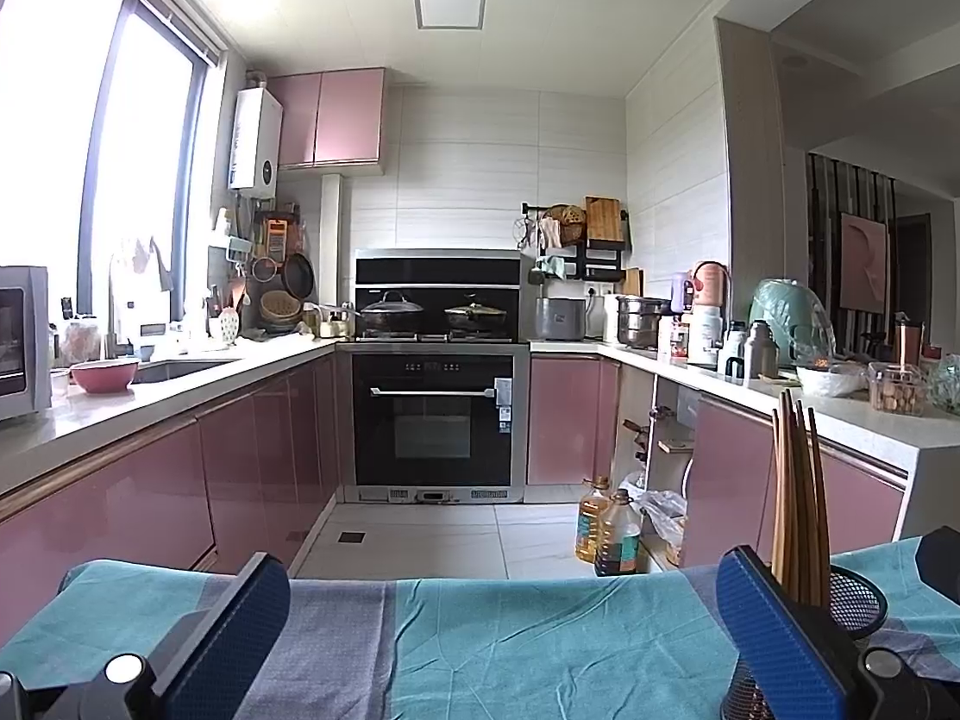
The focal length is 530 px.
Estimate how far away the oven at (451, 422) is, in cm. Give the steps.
Actual size ≈ 82.8 cm
Opposite edges: (347, 421), (526, 423)
Size in pixels = √((526 - 347)² + (423 - 421)²) = 179 px
Distance = focal length × actual size / size in pixels = 530 × 82.8 / 179 = 245.2 cm
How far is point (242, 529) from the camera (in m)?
1.239
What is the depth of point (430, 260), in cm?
266.7
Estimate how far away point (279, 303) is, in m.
2.557
